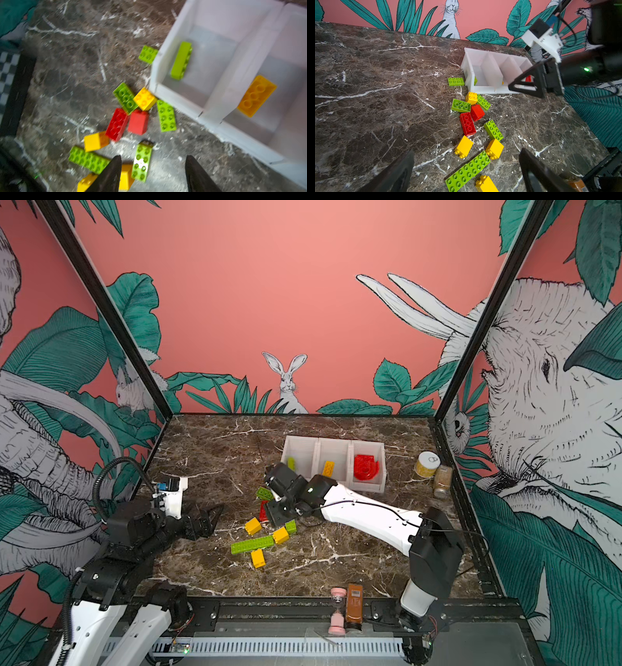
Question: Robot, how far forward along the gripper's axis is the containers located at (174, 101) from your fingertips? No need to be exact.
Answer: 0.11 meters along the approach axis.

Question: So if I just push forward from here, do I pass within 0.021 meters of the containers located at (174, 101)? Yes or no?
Answer: No

